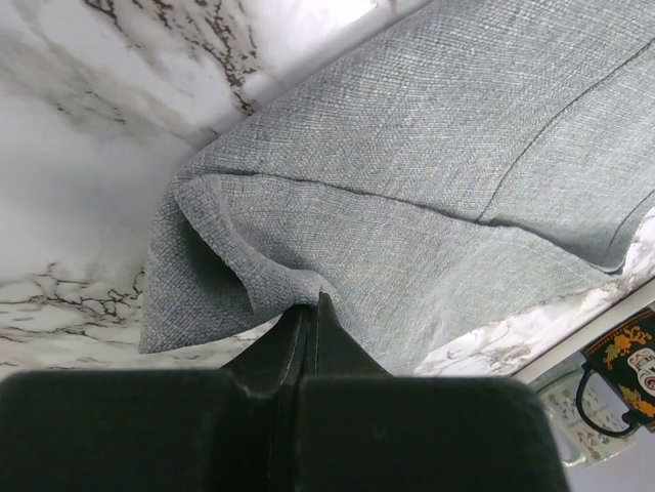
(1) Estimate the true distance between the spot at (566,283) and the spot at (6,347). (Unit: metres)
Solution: Looks like 0.294 metres.
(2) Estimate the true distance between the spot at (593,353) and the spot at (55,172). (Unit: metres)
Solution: Looks like 0.599 metres.
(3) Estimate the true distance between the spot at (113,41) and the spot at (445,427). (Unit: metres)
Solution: Looks like 0.094 metres.
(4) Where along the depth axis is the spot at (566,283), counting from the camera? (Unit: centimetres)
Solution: 26.2 centimetres, roughly.
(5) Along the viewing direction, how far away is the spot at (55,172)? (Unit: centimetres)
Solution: 9.7 centimetres from the camera.
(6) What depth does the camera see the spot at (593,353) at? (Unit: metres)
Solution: Somewhere near 0.511 metres.
